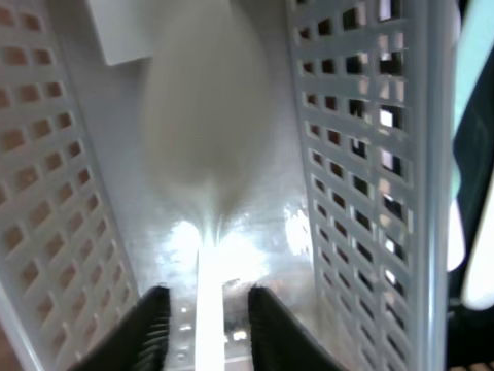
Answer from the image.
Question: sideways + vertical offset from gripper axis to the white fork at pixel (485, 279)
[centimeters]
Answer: Right 16.1 centimeters and down 5.9 centimeters.

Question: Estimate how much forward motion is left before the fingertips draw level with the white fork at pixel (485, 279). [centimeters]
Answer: Roughly 7.6 centimeters.

